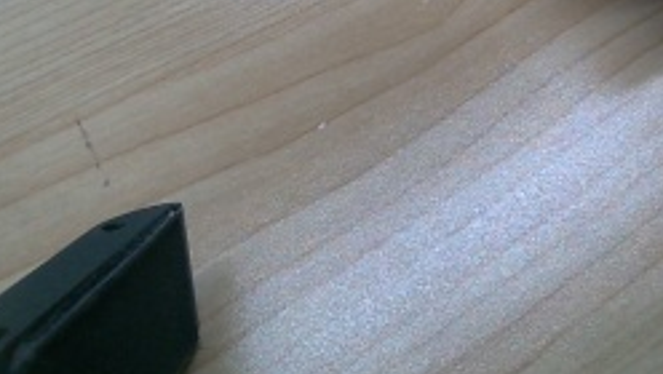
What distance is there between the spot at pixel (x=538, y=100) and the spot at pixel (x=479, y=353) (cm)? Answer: 5.4
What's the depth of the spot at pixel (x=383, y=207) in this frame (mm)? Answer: 110
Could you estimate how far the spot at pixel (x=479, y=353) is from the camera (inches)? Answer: 3.7
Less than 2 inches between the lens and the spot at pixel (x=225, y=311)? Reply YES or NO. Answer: NO
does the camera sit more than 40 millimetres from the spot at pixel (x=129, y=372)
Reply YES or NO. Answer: YES
